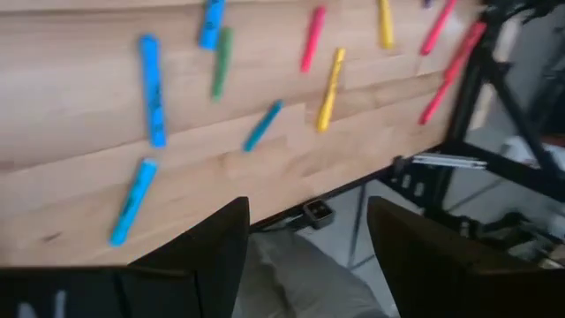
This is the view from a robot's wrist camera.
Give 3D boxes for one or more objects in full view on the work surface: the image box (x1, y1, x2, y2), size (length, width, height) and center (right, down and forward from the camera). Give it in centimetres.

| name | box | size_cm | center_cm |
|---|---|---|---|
| blue marker | [109, 158, 158, 246] | [12.7, 1.8, 1.5] | [-18.9, 5.6, 35.9] |

